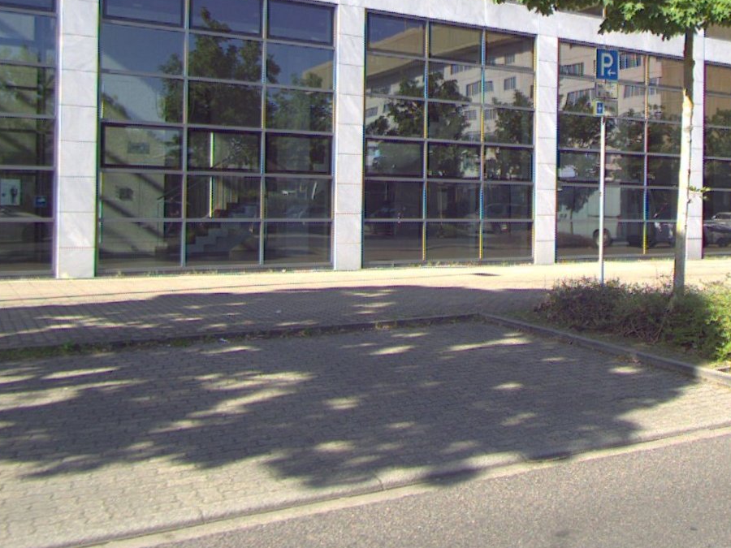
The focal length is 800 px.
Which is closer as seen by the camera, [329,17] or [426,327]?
[426,327]

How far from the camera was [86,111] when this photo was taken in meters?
14.2

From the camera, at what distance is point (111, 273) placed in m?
14.3

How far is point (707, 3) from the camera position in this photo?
8041mm

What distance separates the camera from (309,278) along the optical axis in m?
13.5

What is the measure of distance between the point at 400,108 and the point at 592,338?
4382 cm

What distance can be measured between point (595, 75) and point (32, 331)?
7.50 m

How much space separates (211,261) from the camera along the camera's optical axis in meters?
15.5

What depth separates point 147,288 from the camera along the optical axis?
38.9ft

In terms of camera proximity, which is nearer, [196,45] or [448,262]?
[448,262]

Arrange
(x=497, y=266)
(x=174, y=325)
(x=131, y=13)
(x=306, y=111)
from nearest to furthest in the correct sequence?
1. (x=174, y=325)
2. (x=131, y=13)
3. (x=497, y=266)
4. (x=306, y=111)

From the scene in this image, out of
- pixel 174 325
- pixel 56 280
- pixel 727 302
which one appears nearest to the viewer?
pixel 727 302

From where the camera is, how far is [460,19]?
17.6 metres

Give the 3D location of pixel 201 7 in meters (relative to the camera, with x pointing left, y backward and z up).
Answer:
(4.87, -23.70, 7.65)

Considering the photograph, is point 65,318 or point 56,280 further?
point 56,280

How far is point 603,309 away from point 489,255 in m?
9.11

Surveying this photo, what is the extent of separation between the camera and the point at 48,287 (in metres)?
12.0

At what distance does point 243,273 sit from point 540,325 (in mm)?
6616

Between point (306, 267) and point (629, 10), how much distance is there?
877 cm

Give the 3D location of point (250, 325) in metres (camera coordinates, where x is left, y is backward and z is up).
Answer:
(1.24, -8.96, -0.53)

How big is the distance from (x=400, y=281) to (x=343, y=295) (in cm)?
203

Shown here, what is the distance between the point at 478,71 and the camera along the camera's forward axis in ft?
58.6

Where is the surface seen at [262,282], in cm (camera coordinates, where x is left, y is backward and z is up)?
(161, -1288, -11)
